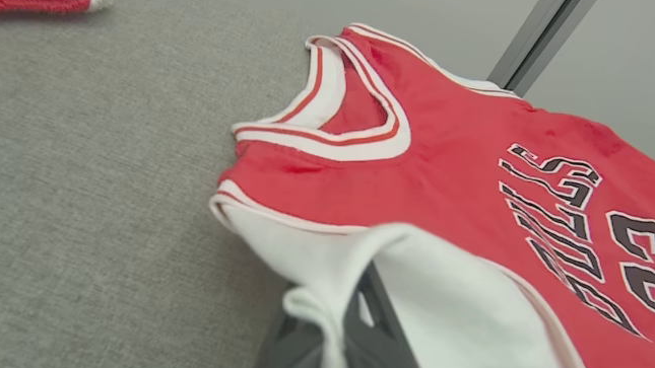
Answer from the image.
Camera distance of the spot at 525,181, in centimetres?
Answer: 30.6
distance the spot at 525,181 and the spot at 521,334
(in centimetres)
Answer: 17.9
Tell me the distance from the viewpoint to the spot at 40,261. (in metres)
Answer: 0.164
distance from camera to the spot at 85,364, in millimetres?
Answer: 146
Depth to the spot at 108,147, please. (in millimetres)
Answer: 207
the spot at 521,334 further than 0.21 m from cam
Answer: Nope.
